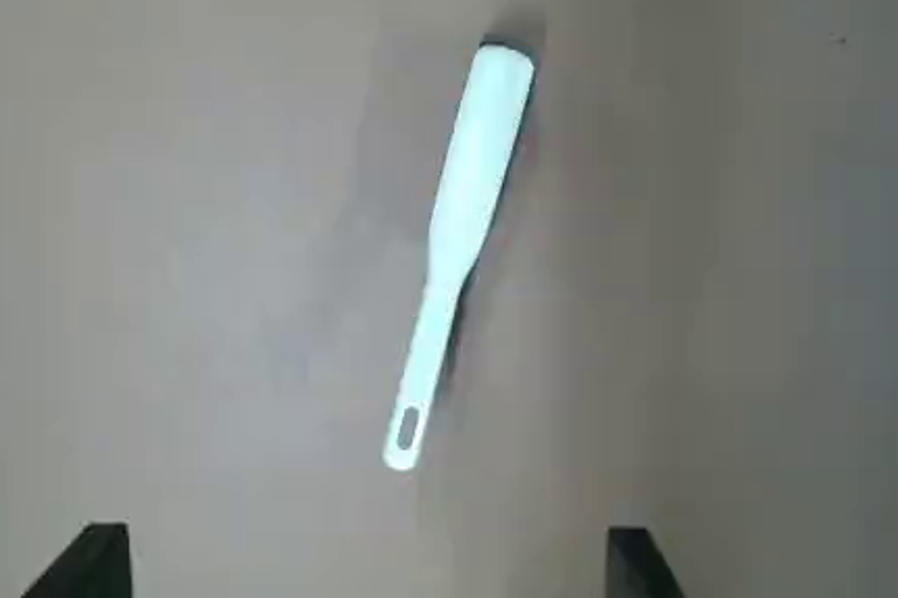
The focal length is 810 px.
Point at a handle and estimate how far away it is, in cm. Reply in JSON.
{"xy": [434, 328], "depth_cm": 53.2}
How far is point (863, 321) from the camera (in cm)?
57.7
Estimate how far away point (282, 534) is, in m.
0.627
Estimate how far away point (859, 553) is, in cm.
61.5
